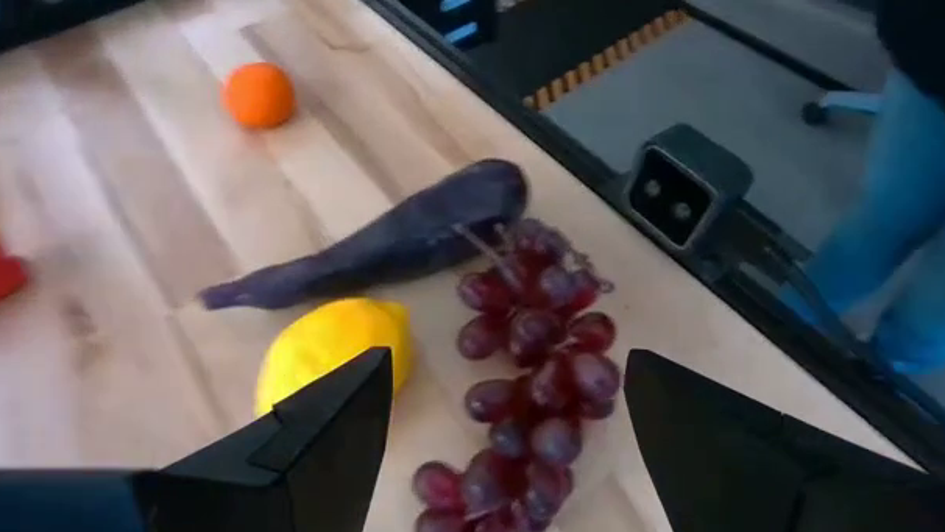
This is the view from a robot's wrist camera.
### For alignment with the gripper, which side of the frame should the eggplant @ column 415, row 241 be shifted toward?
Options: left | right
right

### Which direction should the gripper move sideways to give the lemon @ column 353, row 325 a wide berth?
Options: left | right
right

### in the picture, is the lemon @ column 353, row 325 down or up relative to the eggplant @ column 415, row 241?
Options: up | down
down

